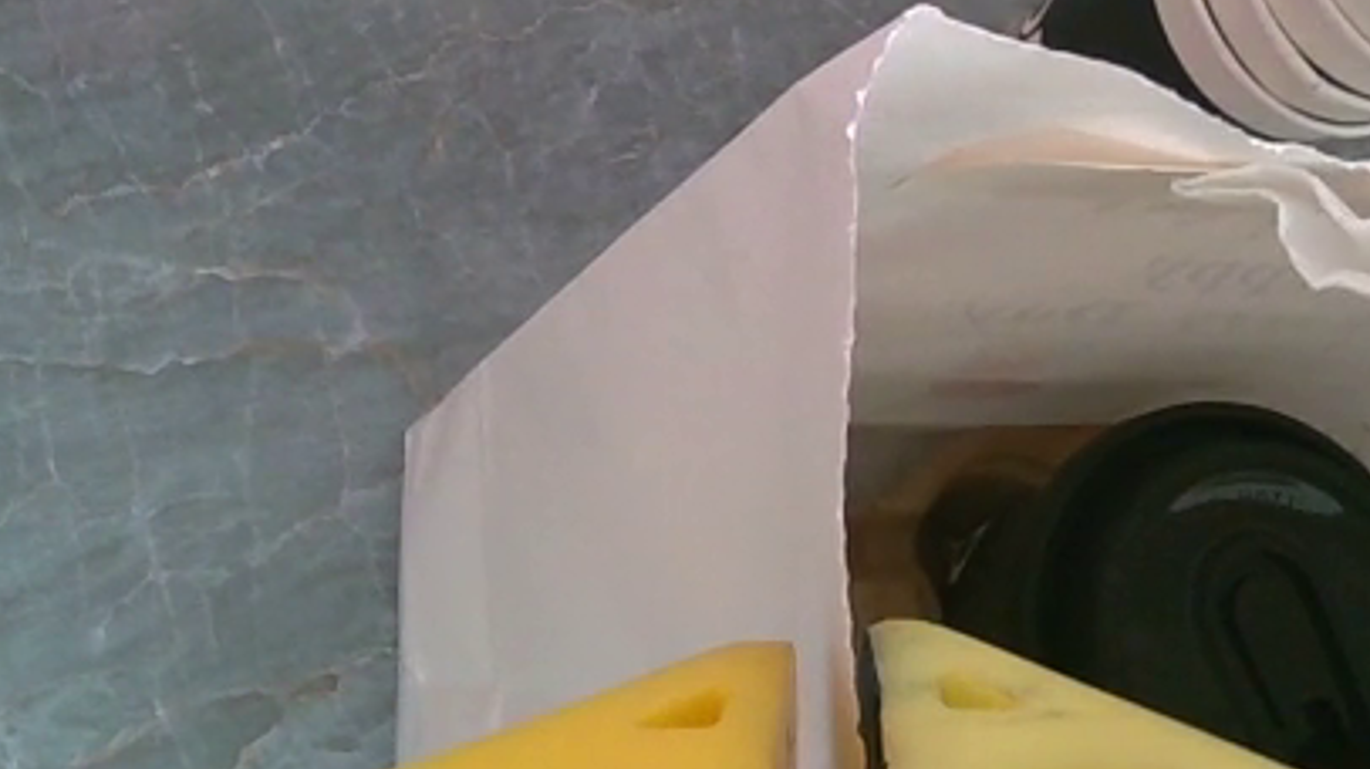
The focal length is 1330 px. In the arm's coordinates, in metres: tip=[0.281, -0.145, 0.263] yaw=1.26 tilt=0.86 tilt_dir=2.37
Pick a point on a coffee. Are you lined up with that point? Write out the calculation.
Coffee: at (1236, 591)
Spot straight below the gripper: (362, 639)
Gap right in the picture ≈ 0.135 m
Gap up in the picture ≈ 0.008 m
Picture right, in the arm's axes = (cos(yaw), sin(yaw)) = (cos(1.26), sin(1.26)) = (0.306, 0.952)
Picture up, in the arm's axes = (-sin(yaw), cos(yaw)) = (-0.952, 0.306)
Move = gap right · picture right + gap up · picture up = 0.135 · (0.306, 0.952) + 0.008 · (-0.952, 0.306) = (0.034, 0.131) m
New position = tip + move = (0.281, -0.145) + (0.034, 0.131) = (0.315, -0.014) m
Distance to move = √(0.034² + 0.131²) = 0.135 m
Lined up (within 0.02 m)? 0.135 ≥ 0.02, so no
